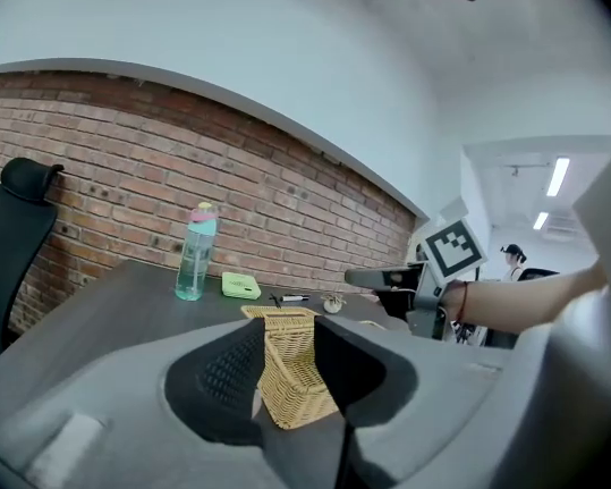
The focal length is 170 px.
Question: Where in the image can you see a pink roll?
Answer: I can't spot any pink roll.

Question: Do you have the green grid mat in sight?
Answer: No

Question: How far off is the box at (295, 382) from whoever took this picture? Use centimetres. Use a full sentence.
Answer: The estimated depth of the box at (295, 382) from the camera is 17 centimetres.

